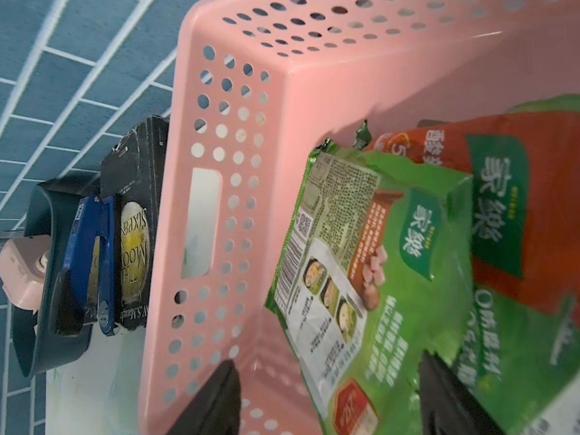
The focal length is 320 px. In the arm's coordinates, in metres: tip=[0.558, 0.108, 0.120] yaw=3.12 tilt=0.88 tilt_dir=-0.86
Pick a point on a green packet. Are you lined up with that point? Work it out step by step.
Green packet: at (380, 286)
Spot straight below the gripper: (393, 336)
Gap right in the picture ≈ -0.008 m
Gap up in the picture ≈ 0.017 m
Picture right, in the arm's axes = (cos(yaw), sin(yaw)) = (cos(3.12), sin(3.12)) = (-1.000, 0.022)
Picture up, in the arm's axes = (-sin(yaw), cos(yaw)) = (-0.022, -1.000)
Move = gap right × picture right + gap up × picture up = -0.008 × (-1.000, 0.022) + 0.017 × (-0.022, -1.000) = (0.008, -0.017) m
Target = tip + move = (0.558, 0.108) + (0.008, -0.017) = (0.566, 0.091) m
Length of the move = √(0.008² + (-0.017)²) = 0.019 m
Lined up (within 0.02 m)? 0.019 < 0.02, so yes
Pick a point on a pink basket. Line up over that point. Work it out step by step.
Pink basket: at (305, 86)
Spot straight below the gripper: (393, 336)
Gap right in the picture ≈ -0.098 m
Gap up in the picture ≈ 0.144 m
Picture right, in the arm's axes = (cos(yaw), sin(yaw)) = (cos(3.12), sin(3.12)) = (-1.000, 0.022)
Picture up, in the arm's axes = (-sin(yaw), cos(yaw)) = (-0.022, -1.000)
Move = gap right × picture right + gap up × picture up = -0.098 × (-1.000, 0.022) + 0.144 × (-0.022, -1.000) = (0.095, -0.146) m
Target = tip + move = (0.558, 0.108) + (0.095, -0.146) = (0.653, -0.038) m
Length of the move = √(0.095² + (-0.146)²) = 0.174 m
Already lined up (within 0.02 m)? 0.174 ≥ 0.02, so no
